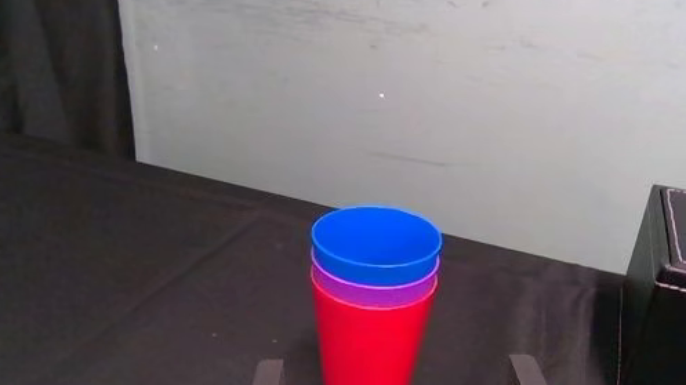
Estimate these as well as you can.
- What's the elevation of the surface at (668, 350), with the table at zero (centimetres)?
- ~4.9 cm
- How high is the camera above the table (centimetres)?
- ~22.9 cm
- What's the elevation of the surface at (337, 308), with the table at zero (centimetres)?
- ~7.1 cm
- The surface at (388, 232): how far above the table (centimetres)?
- ~9.1 cm
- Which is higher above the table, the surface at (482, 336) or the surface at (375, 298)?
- The surface at (375, 298)
